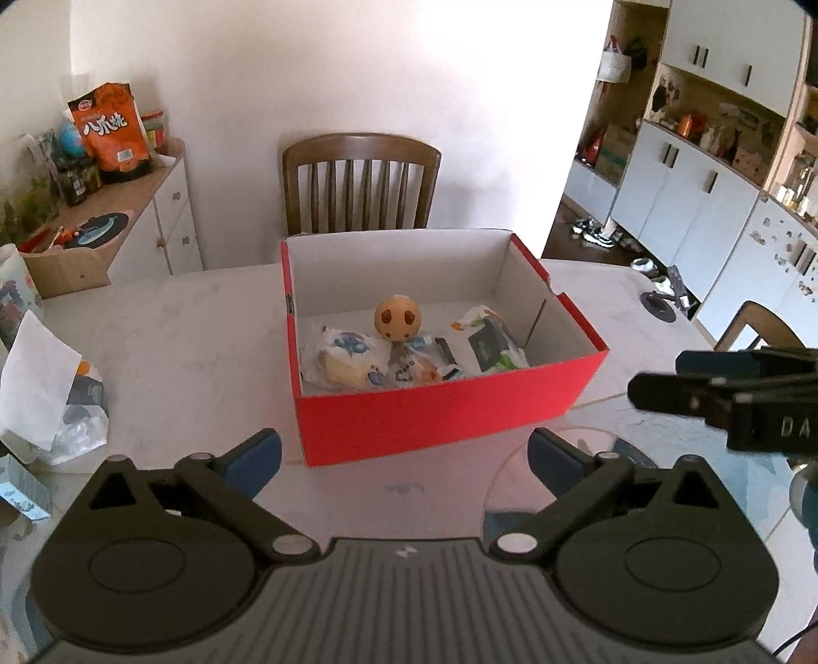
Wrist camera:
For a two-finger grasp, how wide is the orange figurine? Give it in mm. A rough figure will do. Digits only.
45
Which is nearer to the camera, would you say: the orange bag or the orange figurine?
orange figurine
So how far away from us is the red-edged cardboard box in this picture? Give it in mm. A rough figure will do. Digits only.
427
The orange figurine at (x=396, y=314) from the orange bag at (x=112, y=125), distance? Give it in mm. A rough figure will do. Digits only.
817
